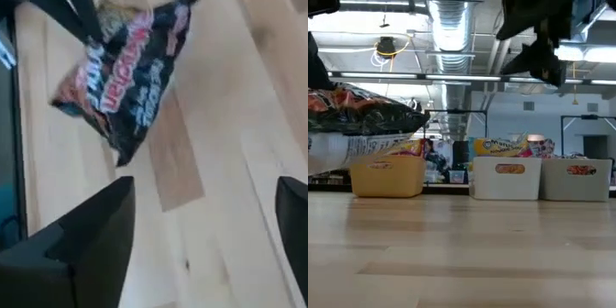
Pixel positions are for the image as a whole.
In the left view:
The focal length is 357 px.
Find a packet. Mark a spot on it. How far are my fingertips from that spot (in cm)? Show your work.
Where the fingertips would meet: at (209, 192), depth ≈ 10.9 cm
Packet: at (128, 76), depth ≈ 26.2 cm
Ahead = object depth - fingertip depth = 26.2 - 10.9 = 15.3 cm
Right of the fingertips ≈ -4.5 cm
Down from the fingertips ≈ -5.9 cm
Total distance = √(ahead² + right² + down²) = √(15.3² + (-4.5)² + (-5.9)²) = 17.0 cm
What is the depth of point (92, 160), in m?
0.39
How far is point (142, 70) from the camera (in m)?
0.26
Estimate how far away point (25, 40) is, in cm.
53.6
